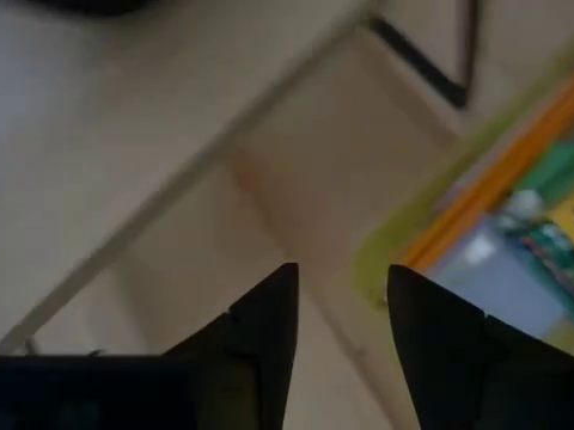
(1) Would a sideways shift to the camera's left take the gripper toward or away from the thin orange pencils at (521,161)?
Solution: away from
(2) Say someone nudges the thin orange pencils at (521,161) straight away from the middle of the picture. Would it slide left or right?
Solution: right
